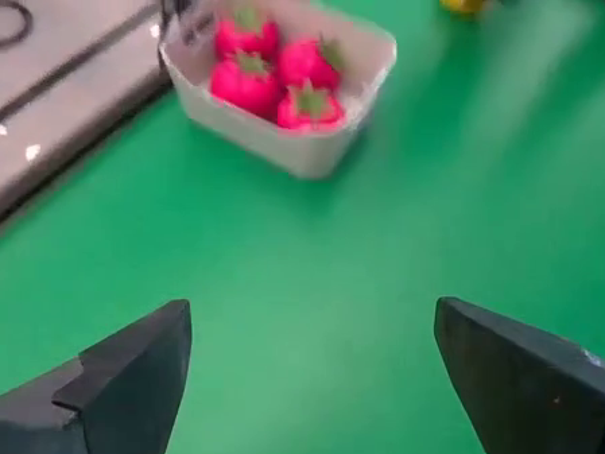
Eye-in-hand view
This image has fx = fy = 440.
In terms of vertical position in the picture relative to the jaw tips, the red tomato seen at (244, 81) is further up.
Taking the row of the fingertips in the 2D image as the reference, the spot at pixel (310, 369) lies below it.
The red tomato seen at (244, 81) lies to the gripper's left.
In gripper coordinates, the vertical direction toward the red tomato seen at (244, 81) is up.
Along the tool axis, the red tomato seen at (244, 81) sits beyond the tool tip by 34.4 cm.
